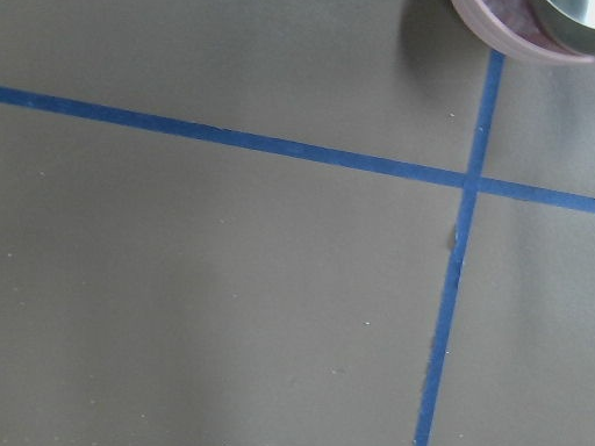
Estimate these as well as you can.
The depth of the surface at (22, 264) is 34 cm.
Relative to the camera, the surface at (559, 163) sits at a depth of 36 cm.
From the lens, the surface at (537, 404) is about 36 cm away.
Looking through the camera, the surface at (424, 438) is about 36 cm away.
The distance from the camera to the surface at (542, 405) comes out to 36 cm.
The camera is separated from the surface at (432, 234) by 36 cm.
